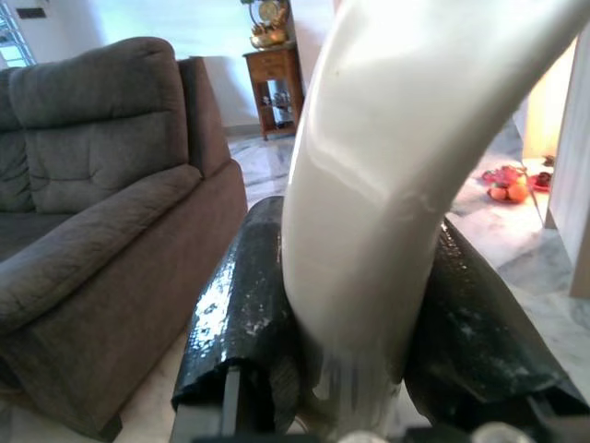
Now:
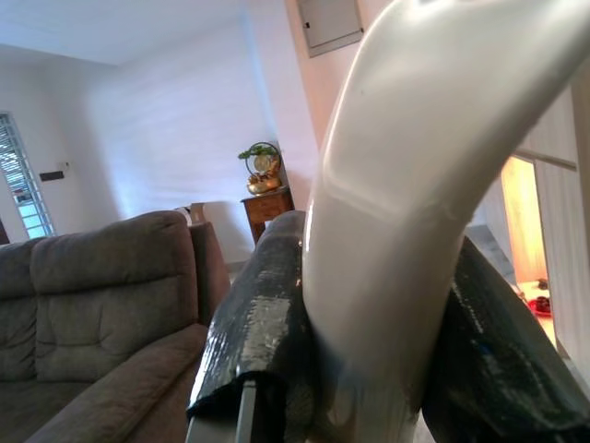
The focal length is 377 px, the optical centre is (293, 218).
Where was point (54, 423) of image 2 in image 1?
[47, 238]
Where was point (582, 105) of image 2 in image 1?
out of view
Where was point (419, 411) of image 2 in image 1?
on the gripper
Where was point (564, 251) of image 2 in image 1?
[586, 112]
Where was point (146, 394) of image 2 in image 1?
[133, 220]
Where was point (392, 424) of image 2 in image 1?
on the gripper
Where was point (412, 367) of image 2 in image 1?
on the gripper
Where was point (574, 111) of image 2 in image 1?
out of view
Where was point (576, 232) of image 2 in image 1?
out of view
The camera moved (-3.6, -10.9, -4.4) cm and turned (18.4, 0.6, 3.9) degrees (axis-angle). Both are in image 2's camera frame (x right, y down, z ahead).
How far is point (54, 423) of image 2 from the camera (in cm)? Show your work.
In image 1: (47, 238)
Lens distortion: small
Without the rotation = (47, 238) rotated by (-18.4, -0.6, -3.9) degrees = (27, 386)
Disparity in y = 386 - 423 = -37 px
Pixels from centre = 386 - 218 = 168 px
Depth = (focal length * move down - pixels from centre * move ahead) / disparity = (377 * (-10.9) - 168 * (-4.4)) / (-37) = (-4109.3 - (-739.2)) / (-37) = -3370.1 / (-37) = 91.1 cm
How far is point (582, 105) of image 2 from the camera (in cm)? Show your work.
In image 1: out of view, so can't triangulate
Depth ≈ 89.5 cm
